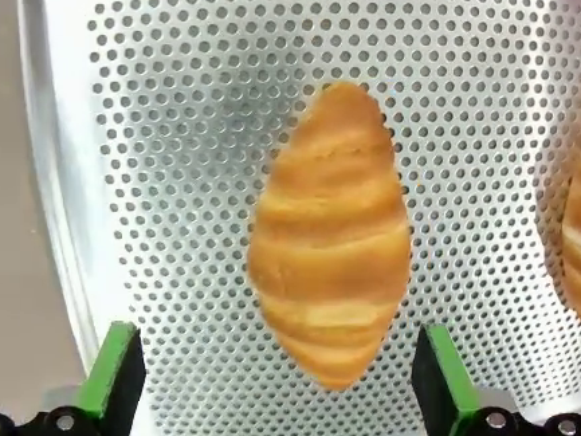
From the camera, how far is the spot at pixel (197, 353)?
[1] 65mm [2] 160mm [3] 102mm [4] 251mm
[4]
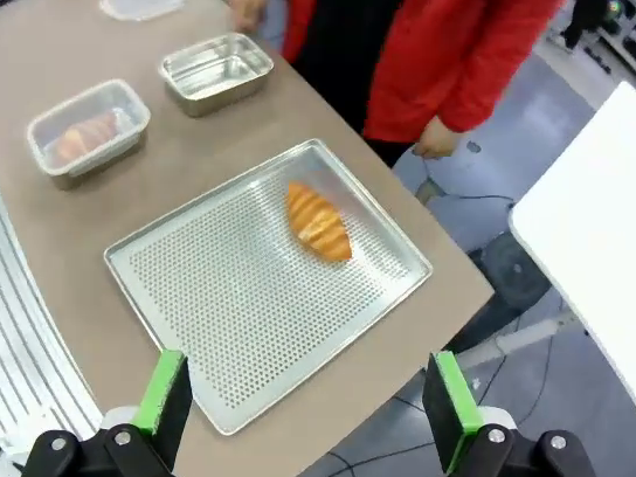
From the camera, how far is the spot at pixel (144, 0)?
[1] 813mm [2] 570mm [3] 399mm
[1]
